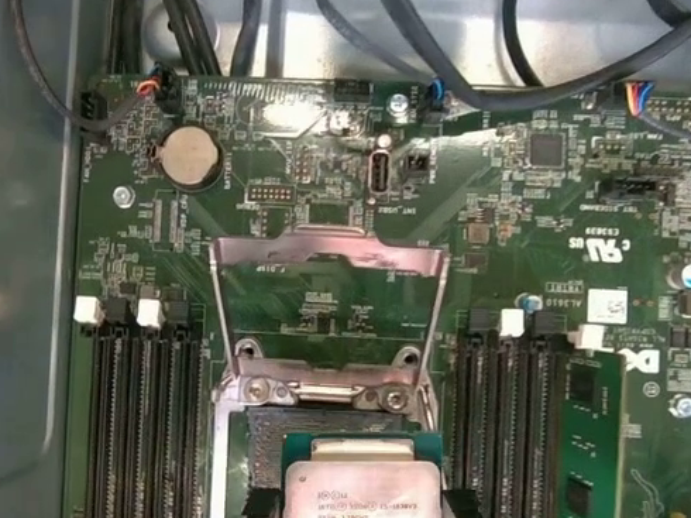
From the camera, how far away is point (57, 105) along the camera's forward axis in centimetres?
17.1

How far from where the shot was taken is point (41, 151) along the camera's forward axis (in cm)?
17.7

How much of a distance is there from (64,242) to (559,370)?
6.77 inches

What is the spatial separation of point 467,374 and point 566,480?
4.5cm

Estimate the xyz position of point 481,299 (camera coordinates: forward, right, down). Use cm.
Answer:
(19.2, 4.6, 1.4)

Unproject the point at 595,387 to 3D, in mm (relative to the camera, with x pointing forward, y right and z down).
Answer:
(166, 74, 38)

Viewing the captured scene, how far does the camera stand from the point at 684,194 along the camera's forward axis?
0.641 feet

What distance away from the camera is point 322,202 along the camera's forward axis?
19.5 centimetres

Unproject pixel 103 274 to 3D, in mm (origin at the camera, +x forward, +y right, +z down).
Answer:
(193, -85, 6)

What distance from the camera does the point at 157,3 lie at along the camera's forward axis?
216 mm

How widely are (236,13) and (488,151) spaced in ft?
0.361

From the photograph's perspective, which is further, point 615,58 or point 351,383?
point 615,58

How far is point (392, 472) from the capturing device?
153mm

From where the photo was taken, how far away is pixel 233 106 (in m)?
0.198

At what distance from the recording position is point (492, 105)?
7.31 inches

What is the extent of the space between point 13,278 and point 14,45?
67mm

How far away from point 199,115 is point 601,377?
6.16 inches

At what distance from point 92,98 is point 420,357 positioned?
14.1 centimetres

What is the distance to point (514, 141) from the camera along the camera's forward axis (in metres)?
0.197

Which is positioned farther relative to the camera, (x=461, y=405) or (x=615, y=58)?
(x=615, y=58)
